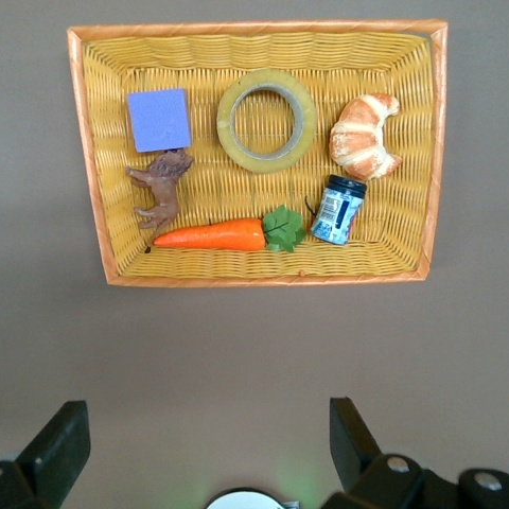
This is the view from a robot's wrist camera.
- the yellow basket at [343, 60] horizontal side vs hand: Right
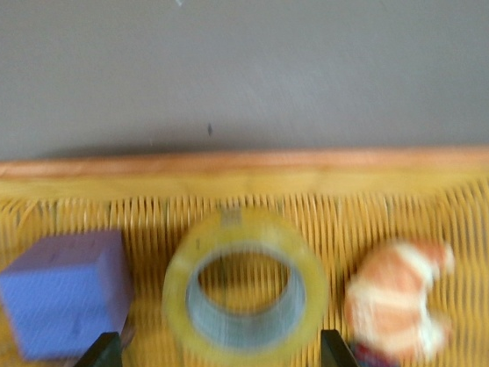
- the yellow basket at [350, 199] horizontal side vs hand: Right
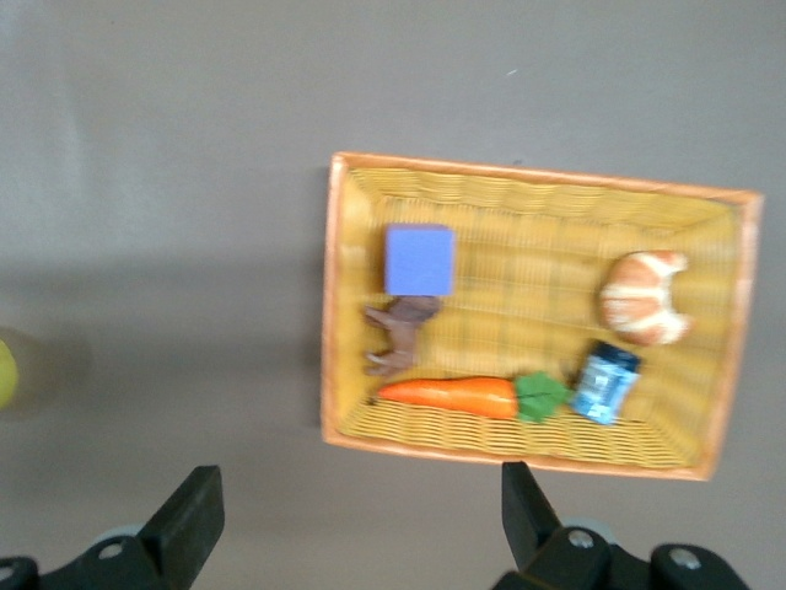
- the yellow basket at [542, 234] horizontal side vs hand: Right
